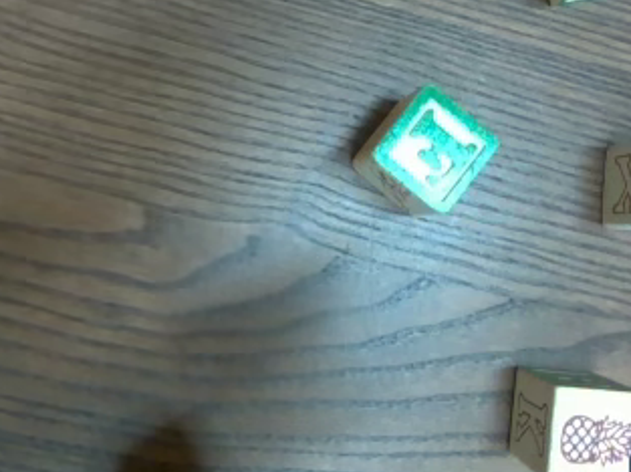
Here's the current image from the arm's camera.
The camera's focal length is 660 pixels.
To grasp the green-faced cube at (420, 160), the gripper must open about 3.2 cm.
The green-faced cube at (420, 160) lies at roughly 20.2 cm from the camera.
